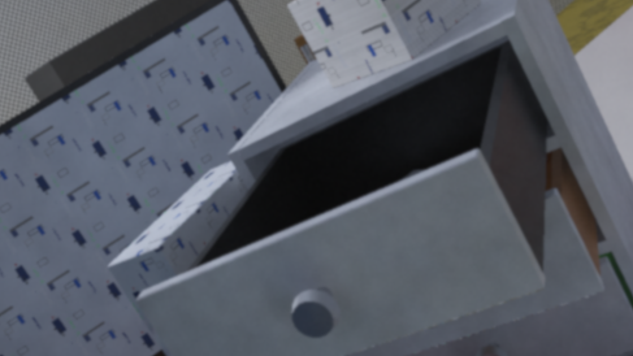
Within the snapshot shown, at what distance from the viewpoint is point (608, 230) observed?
0.702 metres

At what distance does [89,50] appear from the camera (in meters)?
1.881

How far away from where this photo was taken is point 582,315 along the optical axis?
72.3cm

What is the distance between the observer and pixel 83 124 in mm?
951

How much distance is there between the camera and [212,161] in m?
1.000

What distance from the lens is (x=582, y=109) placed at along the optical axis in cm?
81.6

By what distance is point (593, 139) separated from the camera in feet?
2.617

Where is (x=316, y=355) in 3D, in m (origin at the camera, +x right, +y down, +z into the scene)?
(0.000, 0.107, 0.525)

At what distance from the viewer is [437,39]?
2.396 ft

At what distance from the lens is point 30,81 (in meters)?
1.975
